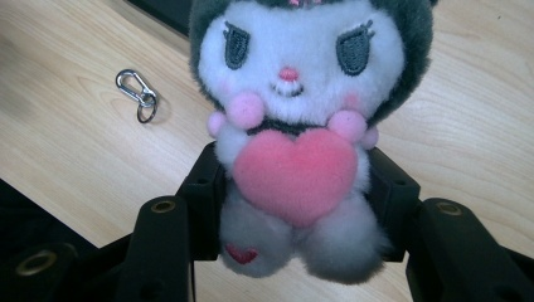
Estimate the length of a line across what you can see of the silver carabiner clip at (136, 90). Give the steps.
Physical size ≈ 5.5 cm
Opposite edges: (123, 69), (153, 116)
Apparent size = √((153 - 123)² + (116 - 69)²) = 56 px
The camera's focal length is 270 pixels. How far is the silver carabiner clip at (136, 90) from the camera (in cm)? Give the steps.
Depth = focal length × physical size / apparent size = 270 × 5.5 / 56 = 26.5 cm
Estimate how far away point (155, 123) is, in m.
0.28
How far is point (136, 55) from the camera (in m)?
0.28
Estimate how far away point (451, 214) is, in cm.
6.6
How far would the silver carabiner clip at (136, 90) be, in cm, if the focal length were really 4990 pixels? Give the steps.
Depth = focal length × physical size / apparent size = 4990 × 5.5 / 56 = 490.1 cm
